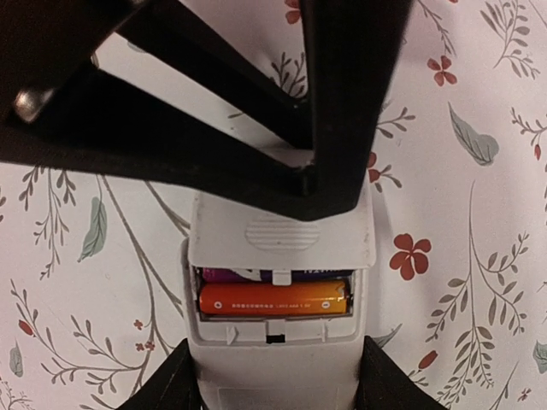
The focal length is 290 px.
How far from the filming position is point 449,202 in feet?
0.298

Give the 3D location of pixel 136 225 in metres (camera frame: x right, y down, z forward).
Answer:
(-0.048, 0.007, 0.093)

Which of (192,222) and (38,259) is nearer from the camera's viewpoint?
(192,222)

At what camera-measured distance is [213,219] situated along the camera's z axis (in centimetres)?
7.4

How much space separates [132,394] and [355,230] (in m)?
0.117

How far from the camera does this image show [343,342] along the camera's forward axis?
7.6 centimetres

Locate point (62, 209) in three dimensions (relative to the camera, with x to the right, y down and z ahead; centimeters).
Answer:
(-8.2, 0.2, 9.3)

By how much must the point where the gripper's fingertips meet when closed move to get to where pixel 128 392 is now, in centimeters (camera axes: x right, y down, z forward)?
(-6.6, 3.1, 0.6)

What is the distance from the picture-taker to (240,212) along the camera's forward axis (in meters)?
0.074

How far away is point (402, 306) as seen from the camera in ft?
0.308

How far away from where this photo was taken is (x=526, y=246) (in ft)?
0.301

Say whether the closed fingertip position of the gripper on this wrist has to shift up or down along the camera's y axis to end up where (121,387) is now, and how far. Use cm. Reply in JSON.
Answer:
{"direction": "down", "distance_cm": 2.8}

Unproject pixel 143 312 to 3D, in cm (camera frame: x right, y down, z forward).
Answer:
(-4.9, 4.0, 9.5)

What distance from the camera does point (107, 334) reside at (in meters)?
0.096

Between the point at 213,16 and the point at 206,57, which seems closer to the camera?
the point at 206,57

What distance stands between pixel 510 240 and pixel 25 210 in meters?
0.203

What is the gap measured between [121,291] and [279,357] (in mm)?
62

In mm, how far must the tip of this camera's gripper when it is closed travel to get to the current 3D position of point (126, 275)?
61

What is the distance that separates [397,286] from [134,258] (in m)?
0.093

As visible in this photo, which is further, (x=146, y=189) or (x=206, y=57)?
(x=146, y=189)

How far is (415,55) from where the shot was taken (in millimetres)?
87

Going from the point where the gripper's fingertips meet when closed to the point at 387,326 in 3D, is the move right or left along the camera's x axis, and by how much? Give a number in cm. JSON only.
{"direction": "right", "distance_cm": 4.0}

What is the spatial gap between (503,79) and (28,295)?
0.227 metres

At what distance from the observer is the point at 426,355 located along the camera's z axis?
0.096 metres

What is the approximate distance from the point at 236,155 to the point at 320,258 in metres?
0.036
